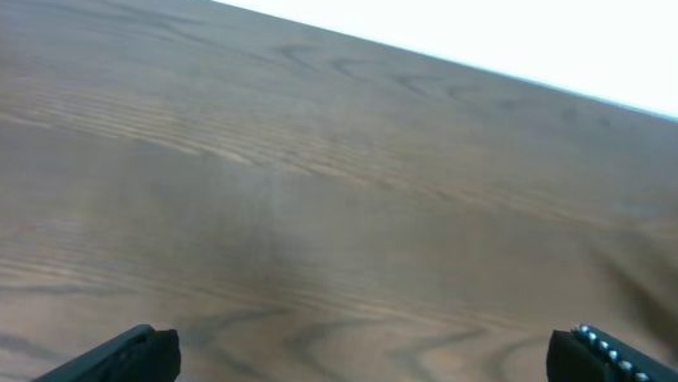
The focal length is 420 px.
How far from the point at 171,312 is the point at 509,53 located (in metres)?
0.710

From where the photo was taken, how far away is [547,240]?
0.550m

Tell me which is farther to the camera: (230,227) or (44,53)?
(44,53)

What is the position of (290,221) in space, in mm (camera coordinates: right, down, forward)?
(-55, 34, 480)

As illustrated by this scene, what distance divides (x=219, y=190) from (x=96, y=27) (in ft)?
1.100

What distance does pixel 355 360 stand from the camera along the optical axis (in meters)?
0.396

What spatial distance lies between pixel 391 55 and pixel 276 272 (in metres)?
0.472

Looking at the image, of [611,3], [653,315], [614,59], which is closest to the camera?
[653,315]

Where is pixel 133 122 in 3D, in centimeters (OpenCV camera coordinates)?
(-24.7, -8.3, 52.1)

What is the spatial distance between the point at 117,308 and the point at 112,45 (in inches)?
15.37

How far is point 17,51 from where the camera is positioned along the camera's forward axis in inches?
21.70

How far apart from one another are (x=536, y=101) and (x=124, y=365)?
0.821 metres

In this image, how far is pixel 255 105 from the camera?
1.922ft

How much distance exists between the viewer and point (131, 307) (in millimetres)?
385

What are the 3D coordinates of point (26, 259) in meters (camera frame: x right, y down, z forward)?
(-0.283, 0.062, 0.393)

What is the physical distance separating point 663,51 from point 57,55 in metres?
0.998

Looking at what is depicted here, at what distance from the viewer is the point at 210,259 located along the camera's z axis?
0.430 m

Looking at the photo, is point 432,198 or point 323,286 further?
point 432,198

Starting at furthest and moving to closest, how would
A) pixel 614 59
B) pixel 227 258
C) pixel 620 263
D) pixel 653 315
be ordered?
pixel 614 59 > pixel 620 263 > pixel 653 315 > pixel 227 258

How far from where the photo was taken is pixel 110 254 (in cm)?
41.2

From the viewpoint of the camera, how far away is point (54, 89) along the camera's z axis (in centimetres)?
52.7

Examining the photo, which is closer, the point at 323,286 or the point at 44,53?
the point at 323,286

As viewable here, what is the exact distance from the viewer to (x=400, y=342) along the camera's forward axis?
41.6 cm
